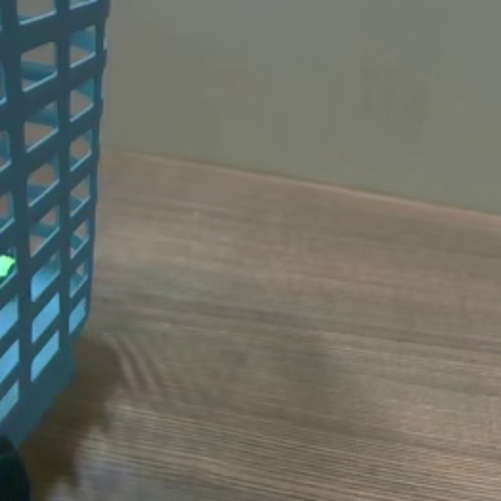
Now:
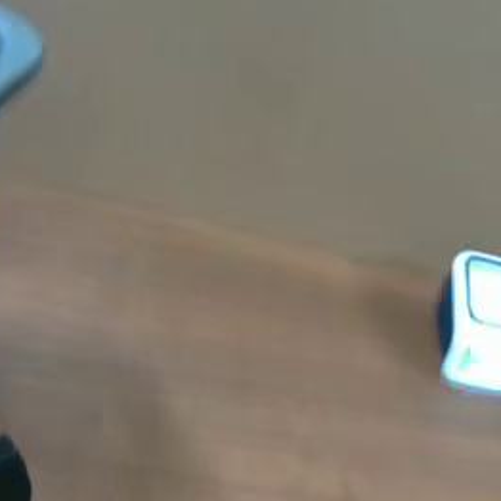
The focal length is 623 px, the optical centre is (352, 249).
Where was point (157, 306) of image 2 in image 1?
[304, 259]
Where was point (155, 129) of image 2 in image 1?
[291, 73]
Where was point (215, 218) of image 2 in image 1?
[360, 177]
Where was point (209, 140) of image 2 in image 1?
[351, 80]
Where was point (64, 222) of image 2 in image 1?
[197, 188]
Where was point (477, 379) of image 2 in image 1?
out of view
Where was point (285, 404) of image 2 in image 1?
[472, 356]
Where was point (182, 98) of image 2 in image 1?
[320, 32]
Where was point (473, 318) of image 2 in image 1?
out of view
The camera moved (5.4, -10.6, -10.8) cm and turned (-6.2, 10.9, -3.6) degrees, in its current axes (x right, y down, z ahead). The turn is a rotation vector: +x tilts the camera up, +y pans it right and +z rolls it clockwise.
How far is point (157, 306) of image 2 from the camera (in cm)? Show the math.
Same point in image 1: (304, 259)
Lens distortion: small
Without the rotation = (304, 259) rotated by (6.2, -10.9, 3.6) degrees = (183, 183)
Shift in y = 183 - 306 = -123 px
Pixels from centre = 183 - 249 = -66 px
Depth = (focal length · move down - pixels from centre · move ahead) / shift = (623 · (-10.6) - (-66) · (-10.8)) / (-123) = (-6603.8 - 712.8) / (-123) = -7316.6 / (-123) = 59.5 cm
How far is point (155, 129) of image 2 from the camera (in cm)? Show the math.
Same point in image 1: (291, 73)
Lens distortion: small
Without the rotation = (291, 73) rotated by (6.2, -10.9, 3.6) degrees = (177, -18)
Shift in y = -18 - 129 = -147 px
Pixels from centre = -18 - 249 = -267 px
Depth = (focal length · move down - pixels from centre · move ahead) / shift = (623 · (-10.6) - (-267) · (-10.8)) / (-147) = (-6603.8 - 2883.6) / (-147) = -9487.4 / (-147) = 64.5 cm
